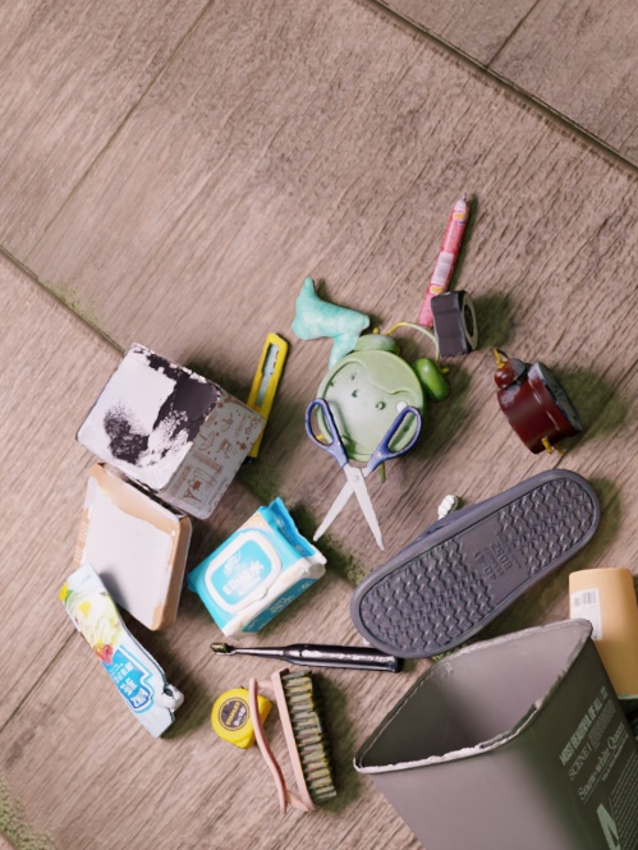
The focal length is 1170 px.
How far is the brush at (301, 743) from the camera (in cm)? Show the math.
Opposite edges: (274, 671), (305, 811)
Actual size across the line of sight ≈ 14.7 cm
Size in the image = √((305 - 274)² + (811 - 671)²) = 143 px
Distance = focal length · actual size / size in the image = 1170 · 14.7 / 143 = 120.3 cm
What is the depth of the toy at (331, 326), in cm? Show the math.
Opposite edges: (295, 302), (357, 343)
Actual size across the line of sight ≈ 8.0 cm
Size in the image = √((357 - 295)² + (343 - 302)²) = 74 px
Distance = focal length · actual size / size in the image = 1170 · 8.0 / 74 = 126.5 cm
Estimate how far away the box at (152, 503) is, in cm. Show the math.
Opposite edges: (217, 385), (116, 602)
Actual size across the line of sight ≈ 25.5 cm
Size in the image = √((217 - 116)² + (602 - 385)²) = 239 px
Distance = focal length · actual size / size in the image = 1170 · 25.5 / 239 = 124.8 cm
